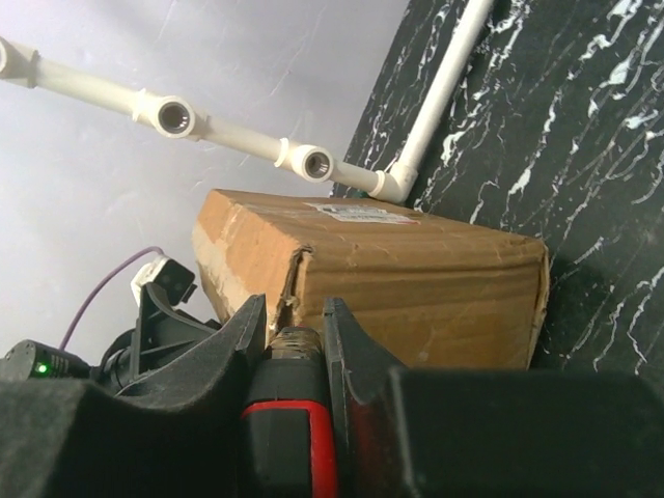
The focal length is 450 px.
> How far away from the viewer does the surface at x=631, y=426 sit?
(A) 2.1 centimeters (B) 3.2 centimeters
(B)
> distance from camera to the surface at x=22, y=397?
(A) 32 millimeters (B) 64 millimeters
(A)
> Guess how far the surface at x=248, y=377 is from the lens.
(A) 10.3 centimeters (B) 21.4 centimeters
(A)
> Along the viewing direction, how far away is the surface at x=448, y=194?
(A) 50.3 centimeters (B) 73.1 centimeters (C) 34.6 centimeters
(A)
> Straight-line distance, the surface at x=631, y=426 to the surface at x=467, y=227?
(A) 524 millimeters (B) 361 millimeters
(B)
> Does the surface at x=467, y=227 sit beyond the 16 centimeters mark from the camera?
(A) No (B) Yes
(B)
